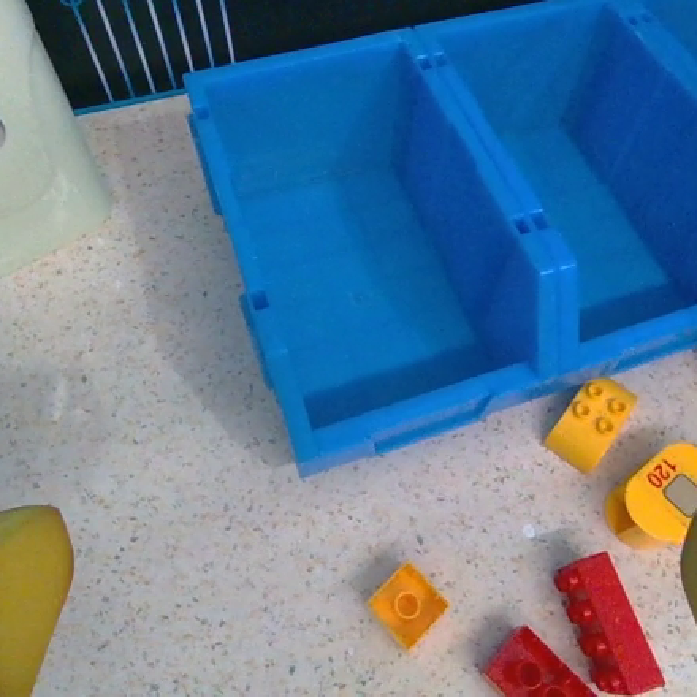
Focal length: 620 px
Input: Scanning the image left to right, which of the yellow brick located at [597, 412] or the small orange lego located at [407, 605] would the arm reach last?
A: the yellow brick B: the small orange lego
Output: A: the yellow brick
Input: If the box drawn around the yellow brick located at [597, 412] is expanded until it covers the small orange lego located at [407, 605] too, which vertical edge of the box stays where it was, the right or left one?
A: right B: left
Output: A: right
